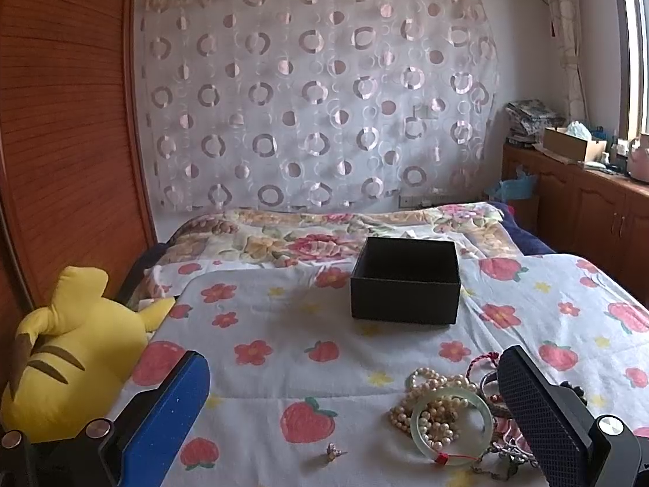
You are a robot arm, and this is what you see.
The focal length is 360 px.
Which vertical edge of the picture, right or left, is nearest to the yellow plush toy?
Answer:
left
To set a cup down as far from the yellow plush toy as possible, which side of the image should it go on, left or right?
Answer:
right
